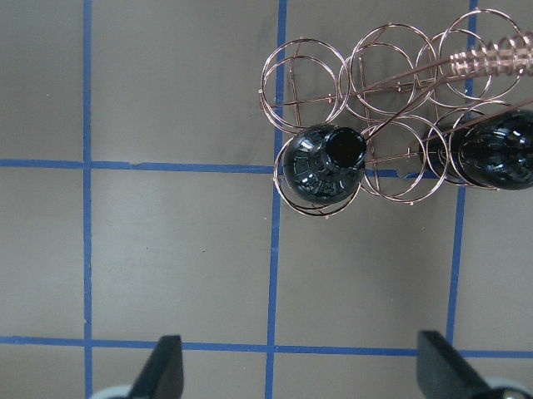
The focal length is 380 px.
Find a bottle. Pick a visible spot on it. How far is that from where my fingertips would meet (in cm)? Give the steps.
Where the fingertips would meet: at (297, 341), depth: about 16.0 cm
Bottle: at (325, 157), depth: about 24.0 cm
Ahead = object depth - fingertip depth = 24.0 - 16.0 = 8.0 cm
Right of the fingertips: about 2.3 cm
Down from the fingertips: about -8.5 cm
Straight-line distance = sqrt(ahead^2 + right^2 + down^2) = sqrt(8.0^2 + 2.3^2 + (-8.5)^2) = 11.9 cm
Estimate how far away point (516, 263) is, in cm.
50.3
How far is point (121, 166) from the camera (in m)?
0.491
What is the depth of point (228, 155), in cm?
49.0
